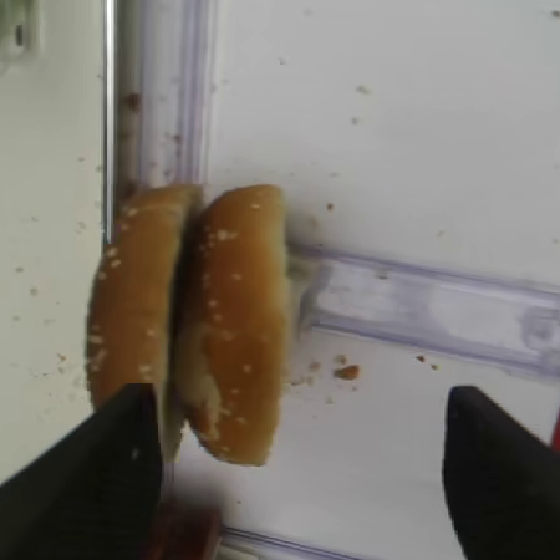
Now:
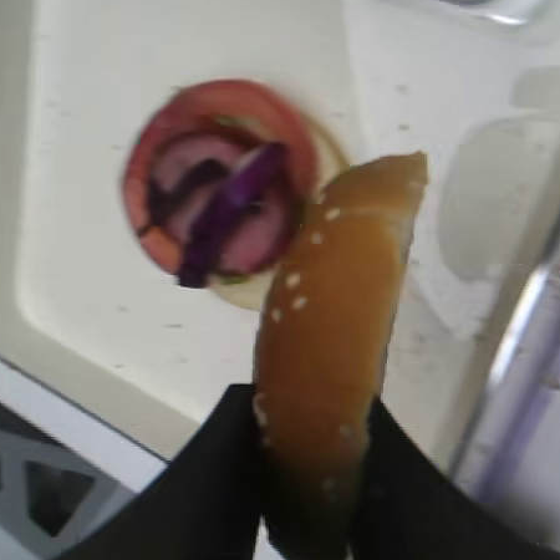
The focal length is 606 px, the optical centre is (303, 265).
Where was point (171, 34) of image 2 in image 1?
out of view
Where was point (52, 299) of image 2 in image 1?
out of view
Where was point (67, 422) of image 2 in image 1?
out of view
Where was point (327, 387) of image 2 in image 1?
moved
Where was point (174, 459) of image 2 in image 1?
on the gripper
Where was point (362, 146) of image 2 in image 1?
out of view
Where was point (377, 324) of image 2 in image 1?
moved
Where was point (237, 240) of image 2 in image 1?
out of view
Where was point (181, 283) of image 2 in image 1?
out of view
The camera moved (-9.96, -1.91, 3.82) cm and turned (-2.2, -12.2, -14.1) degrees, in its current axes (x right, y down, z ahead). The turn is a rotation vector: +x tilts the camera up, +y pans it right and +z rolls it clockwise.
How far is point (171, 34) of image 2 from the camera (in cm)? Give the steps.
Same point in image 1: out of view, so can't triangulate
Depth: about 25.8 cm
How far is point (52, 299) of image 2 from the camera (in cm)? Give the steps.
Same point in image 1: out of view, so can't triangulate
Depth: about 33.2 cm
